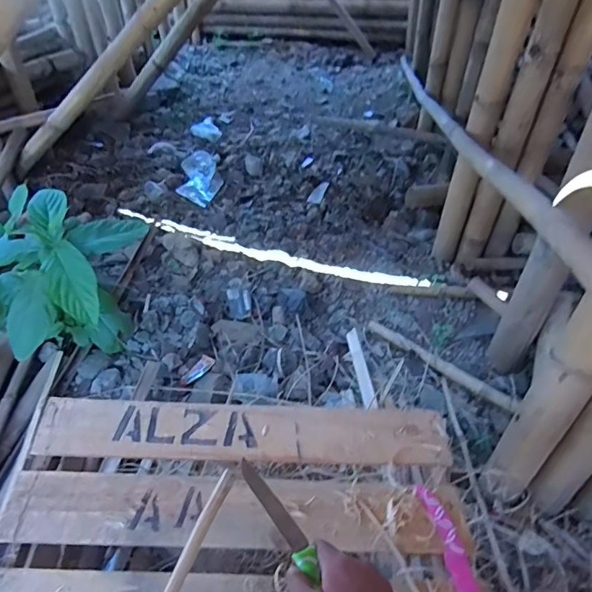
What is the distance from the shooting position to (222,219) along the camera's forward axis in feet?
6.05

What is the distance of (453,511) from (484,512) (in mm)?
401

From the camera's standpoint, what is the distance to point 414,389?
49.90 inches

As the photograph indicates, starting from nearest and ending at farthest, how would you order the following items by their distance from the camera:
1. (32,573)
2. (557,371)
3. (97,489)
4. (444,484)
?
(32,573), (97,489), (444,484), (557,371)

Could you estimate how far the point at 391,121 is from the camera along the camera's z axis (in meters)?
2.63

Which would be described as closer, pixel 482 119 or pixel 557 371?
pixel 557 371

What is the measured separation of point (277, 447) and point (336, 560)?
29.0 centimetres

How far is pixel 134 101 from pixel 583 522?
257.5cm

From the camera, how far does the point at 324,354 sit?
1.33 m

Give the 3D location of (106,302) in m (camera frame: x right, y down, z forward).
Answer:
(-0.509, 0.025, 1.191)

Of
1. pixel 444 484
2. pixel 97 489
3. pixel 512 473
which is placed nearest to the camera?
pixel 97 489

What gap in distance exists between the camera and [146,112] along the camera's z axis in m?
2.57

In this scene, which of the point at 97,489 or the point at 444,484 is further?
the point at 444,484

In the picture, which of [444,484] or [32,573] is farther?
[444,484]

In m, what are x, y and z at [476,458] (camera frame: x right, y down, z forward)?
(0.424, 0.392, 1.069)

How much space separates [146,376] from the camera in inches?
44.80

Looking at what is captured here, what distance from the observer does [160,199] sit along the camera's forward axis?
1892 mm

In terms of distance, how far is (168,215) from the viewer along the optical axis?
6.053 ft

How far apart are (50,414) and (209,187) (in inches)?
59.98

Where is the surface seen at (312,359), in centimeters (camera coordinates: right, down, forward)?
(4.4, 19.2, 129.3)

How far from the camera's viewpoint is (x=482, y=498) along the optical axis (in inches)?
36.71

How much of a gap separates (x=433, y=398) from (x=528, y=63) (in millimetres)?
896

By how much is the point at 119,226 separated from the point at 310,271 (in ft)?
2.26
